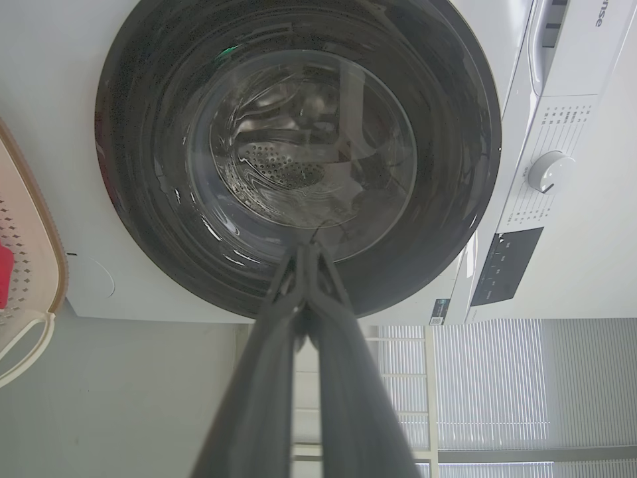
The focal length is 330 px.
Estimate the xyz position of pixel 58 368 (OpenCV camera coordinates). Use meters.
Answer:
(-0.504, 0.252, 0.620)

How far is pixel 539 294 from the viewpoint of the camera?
57.4 cm

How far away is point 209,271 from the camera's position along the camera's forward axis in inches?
19.34

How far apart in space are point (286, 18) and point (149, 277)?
0.455m

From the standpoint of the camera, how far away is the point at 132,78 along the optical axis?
0.345 metres

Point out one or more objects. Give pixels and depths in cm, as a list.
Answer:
- round white dial (550,171): 42.4 cm
- dark control panel (505,265): 52.0 cm

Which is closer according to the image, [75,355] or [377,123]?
[377,123]

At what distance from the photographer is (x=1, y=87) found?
15.43 inches

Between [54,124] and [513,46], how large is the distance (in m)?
0.573

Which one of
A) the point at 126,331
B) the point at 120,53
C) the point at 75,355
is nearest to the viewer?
the point at 120,53

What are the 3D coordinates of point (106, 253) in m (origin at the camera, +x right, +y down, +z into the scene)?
(-0.351, 0.024, 0.534)

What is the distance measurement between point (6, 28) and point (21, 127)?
12.2 cm

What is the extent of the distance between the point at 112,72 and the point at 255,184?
227mm

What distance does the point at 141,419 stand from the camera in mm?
892

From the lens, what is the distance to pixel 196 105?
391 mm

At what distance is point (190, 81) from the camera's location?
14.18 inches

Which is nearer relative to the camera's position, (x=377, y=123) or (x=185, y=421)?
(x=377, y=123)

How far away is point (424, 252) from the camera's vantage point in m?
0.459
